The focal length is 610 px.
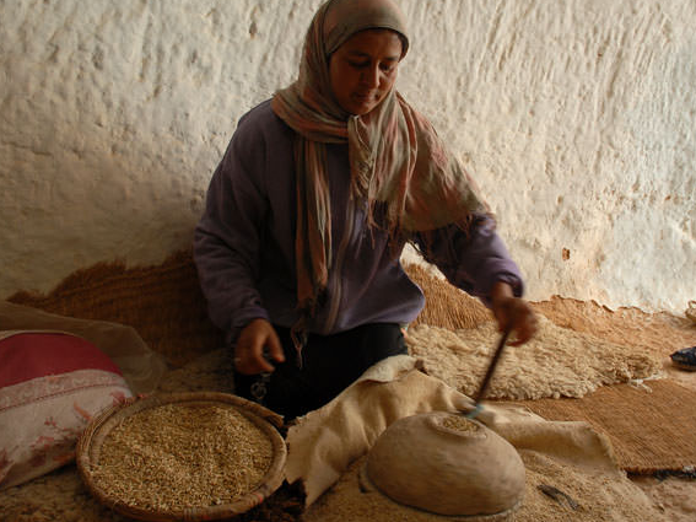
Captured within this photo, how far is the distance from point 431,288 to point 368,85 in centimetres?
125

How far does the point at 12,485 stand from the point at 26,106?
93 centimetres

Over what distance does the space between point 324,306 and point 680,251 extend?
2.60 m

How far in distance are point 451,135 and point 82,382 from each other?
1764 mm

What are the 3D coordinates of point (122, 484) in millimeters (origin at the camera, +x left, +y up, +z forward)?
(445, -440, 1194)

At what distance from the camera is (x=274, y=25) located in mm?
2000

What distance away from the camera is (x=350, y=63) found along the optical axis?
1441mm

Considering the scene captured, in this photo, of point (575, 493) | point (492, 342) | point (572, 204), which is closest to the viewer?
point (575, 493)

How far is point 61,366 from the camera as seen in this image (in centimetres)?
143

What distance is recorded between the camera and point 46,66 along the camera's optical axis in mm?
1585

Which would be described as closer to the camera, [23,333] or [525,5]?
[23,333]

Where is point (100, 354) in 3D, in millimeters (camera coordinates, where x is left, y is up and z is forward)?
(646, -243, 1578)

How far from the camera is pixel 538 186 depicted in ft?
9.52

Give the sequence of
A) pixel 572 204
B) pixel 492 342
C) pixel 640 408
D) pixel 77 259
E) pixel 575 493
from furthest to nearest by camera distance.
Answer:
1. pixel 572 204
2. pixel 492 342
3. pixel 640 408
4. pixel 77 259
5. pixel 575 493

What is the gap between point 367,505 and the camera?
1288 millimetres

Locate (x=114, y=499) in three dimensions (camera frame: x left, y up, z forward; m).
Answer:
(0.44, -0.45, 1.14)

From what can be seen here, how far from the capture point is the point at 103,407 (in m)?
1.42

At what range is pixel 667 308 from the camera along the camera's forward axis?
3.32m

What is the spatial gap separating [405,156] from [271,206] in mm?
388

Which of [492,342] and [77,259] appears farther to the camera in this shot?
[492,342]

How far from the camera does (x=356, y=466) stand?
4.71 ft

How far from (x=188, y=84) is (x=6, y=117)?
523mm

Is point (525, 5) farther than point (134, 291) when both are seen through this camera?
Yes
